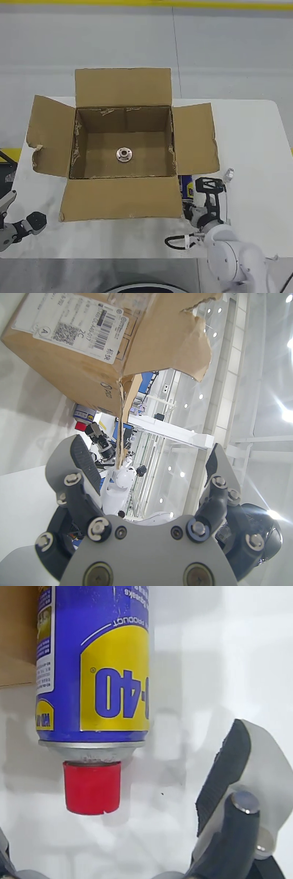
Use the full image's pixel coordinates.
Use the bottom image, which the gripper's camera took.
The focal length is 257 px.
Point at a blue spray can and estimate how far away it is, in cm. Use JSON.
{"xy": [93, 613], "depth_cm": 11.8}
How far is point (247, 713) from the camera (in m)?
0.161
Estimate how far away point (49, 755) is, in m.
0.202
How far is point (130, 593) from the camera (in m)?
0.123
